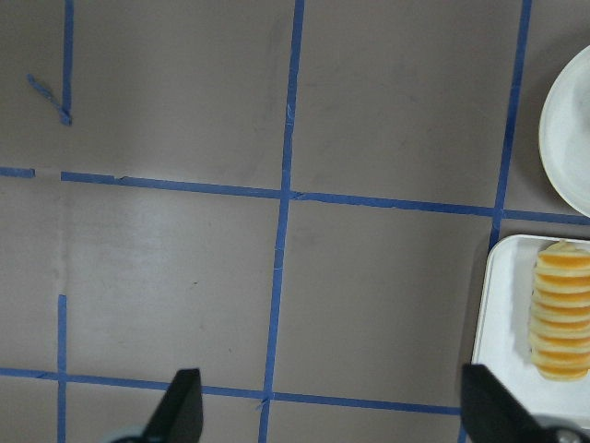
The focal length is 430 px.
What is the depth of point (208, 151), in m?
0.47
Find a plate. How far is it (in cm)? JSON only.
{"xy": [501, 348], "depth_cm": 49.4}
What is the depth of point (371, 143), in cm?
46.2
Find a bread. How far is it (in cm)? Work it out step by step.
Location: (560, 306)
Edges: (559, 242), (559, 380)
Span in pixels = 380 − 242 = 138 px
Physical span ≈ 15.3 cm
Distance from the camera = focal length × physical span / span in pixels = 430 × 15.3 / 138 = 47.7 cm
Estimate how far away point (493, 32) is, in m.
0.44
